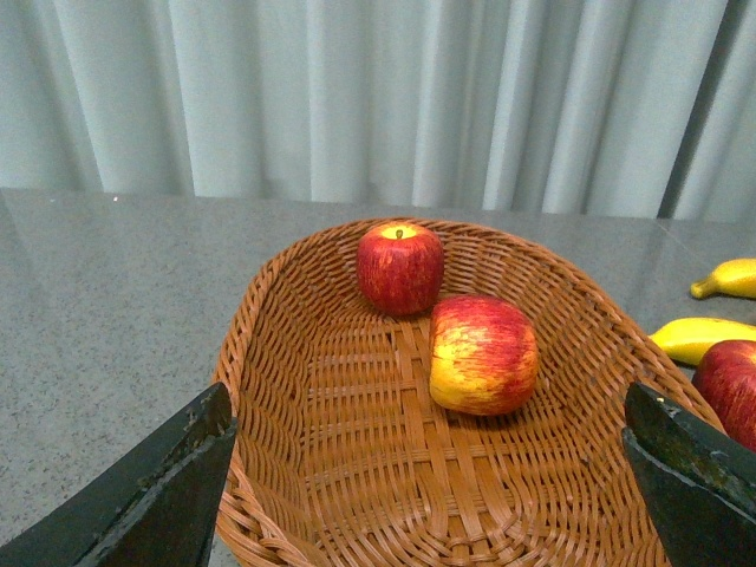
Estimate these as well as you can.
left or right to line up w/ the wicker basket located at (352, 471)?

left

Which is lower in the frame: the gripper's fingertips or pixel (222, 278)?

the gripper's fingertips

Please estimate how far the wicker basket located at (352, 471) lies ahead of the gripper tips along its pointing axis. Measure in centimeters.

9.1 centimeters

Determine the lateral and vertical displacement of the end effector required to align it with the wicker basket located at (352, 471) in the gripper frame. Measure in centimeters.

left: 2.2 centimeters and down: 13.9 centimeters

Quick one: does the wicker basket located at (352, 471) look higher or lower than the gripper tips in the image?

lower

